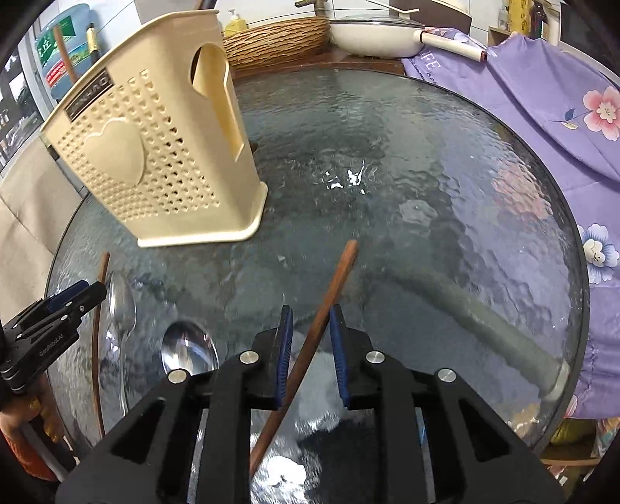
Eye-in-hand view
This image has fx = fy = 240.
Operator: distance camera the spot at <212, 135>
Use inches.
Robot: 4.4 inches
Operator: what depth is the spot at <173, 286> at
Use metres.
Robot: 0.163 metres
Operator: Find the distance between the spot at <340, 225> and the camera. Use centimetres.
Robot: 17.1 centimetres
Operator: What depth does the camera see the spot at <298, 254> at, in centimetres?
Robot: 16.3 centimetres
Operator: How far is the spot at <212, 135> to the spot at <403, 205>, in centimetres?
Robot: 14.3 centimetres
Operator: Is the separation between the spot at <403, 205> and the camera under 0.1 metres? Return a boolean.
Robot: False
